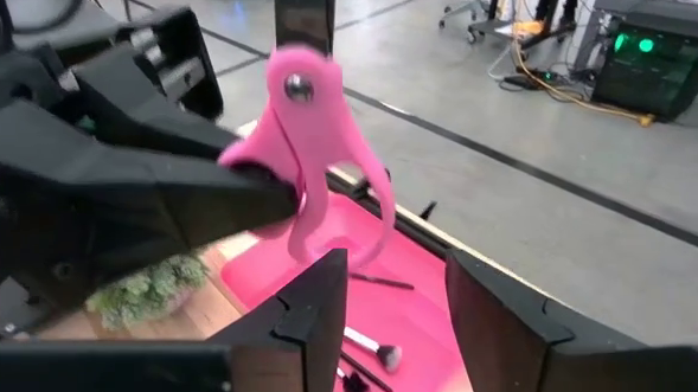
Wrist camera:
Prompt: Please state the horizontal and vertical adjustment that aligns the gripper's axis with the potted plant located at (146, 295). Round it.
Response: Go 9 in left and 7 in down.

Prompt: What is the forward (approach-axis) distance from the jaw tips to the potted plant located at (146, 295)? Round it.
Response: 9 in or so.

